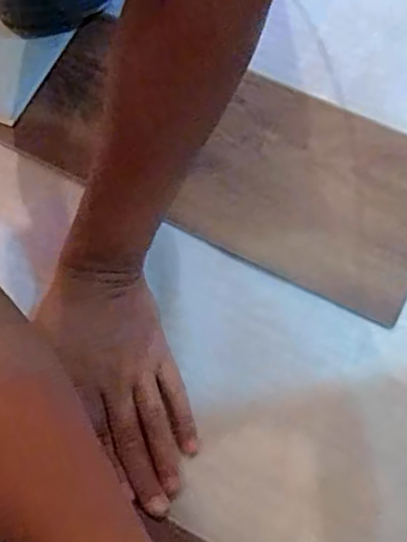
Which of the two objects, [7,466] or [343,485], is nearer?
[7,466]

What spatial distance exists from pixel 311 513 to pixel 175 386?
12.9 centimetres

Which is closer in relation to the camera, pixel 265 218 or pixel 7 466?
pixel 7 466

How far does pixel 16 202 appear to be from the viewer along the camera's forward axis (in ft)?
1.696

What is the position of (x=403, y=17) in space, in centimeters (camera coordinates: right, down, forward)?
(20.4, -25.9, 62.6)

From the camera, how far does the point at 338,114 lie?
1.853 ft

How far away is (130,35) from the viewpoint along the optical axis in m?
0.350

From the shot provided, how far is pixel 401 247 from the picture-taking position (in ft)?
1.693

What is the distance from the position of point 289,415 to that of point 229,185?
0.663 feet

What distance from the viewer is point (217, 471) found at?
0.442 meters

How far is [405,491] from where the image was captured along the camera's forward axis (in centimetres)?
43.0

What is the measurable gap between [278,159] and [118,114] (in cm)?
21.5

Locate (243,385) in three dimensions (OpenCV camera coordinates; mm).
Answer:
(31, 87, 468)

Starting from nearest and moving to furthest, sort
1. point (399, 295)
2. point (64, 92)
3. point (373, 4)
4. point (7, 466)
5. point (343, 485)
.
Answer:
point (7, 466)
point (343, 485)
point (399, 295)
point (64, 92)
point (373, 4)

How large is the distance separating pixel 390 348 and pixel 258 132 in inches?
8.74

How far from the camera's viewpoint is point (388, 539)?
0.417 metres

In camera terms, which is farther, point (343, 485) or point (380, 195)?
point (380, 195)

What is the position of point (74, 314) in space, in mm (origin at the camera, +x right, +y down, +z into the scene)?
(-93, 31, 435)

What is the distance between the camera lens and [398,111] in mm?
577

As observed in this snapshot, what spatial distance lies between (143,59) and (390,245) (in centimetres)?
27.6

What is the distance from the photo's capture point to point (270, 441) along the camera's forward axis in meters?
0.452

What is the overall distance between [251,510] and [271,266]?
0.191m

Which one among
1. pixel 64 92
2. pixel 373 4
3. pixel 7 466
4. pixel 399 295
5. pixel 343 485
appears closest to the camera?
pixel 7 466
